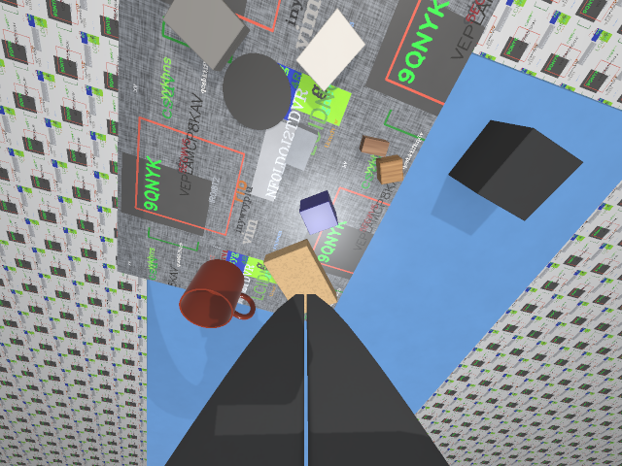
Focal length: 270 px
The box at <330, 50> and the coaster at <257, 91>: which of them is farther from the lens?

coaster

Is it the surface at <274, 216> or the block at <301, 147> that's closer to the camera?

block at <301, 147>

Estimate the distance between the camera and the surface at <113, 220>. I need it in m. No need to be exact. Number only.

1.34

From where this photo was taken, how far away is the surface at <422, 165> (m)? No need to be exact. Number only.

0.41

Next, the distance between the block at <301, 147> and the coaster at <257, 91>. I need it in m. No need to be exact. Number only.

0.10

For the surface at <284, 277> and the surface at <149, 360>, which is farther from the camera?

surface at <149, 360>

